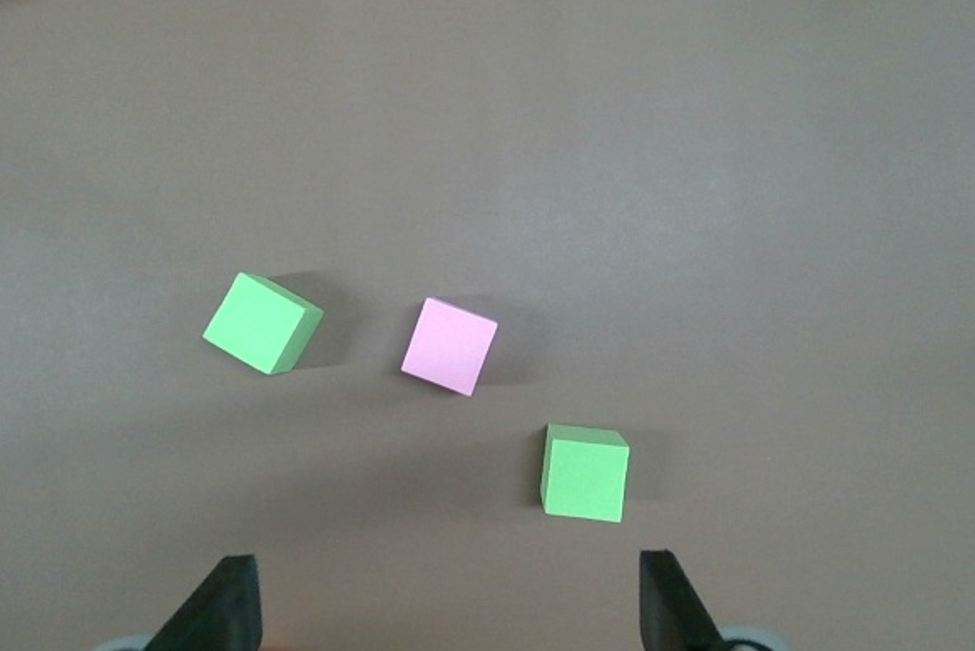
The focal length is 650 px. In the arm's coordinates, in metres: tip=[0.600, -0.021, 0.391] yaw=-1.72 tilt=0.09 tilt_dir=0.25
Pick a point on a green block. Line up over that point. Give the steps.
Green block: at (265, 323)
Spot straight below the gripper: (493, 380)
Offset right in the image ≈ -0.175 m
Offset up in the image ≈ 0.052 m
Image right, in the arm's axes = (cos(yaw), sin(yaw)) = (cos(-1.72), sin(-1.72)) = (-0.149, -0.989)
Image up, in the arm's axes = (-sin(yaw), cos(yaw)) = (0.989, -0.149)
Move = offset right × image right + offset up × image up = -0.175 × (-0.149, -0.989) + 0.052 × (0.989, -0.149) = (0.078, 0.165) m
New position = tip + move = (0.600, -0.021) + (0.078, 0.165) = (0.678, 0.144) m
Distance to move = √(0.078² + 0.165²) = 0.183 m
Lined up before moving (within 0.02 m)? 0.183 ≥ 0.02, so no
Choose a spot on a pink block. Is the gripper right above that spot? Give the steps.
Pink block: at (450, 338)
Spot straight below the gripper: (493, 380)
Offset right in the image ≈ -0.031 m
Offset up in the image ≈ 0.039 m
Image right, in the arm's axes = (cos(yaw), sin(yaw)) = (cos(-1.72), sin(-1.72)) = (-0.149, -0.989)
Image up, in the arm's axes = (-sin(yaw), cos(yaw)) = (0.989, -0.149)
Move = offset right × image right + offset up × image up = -0.031 × (-0.149, -0.989) + 0.039 × (0.989, -0.149) = (0.043, 0.025) m
New position = tip + move = (0.600, -0.021) + (0.043, 0.025) = (0.643, 0.004) m
Distance to move = √(0.043² + 0.025²) = 0.050 m
Lined up (within 0.02 m)? 0.050 ≥ 0.02, so no
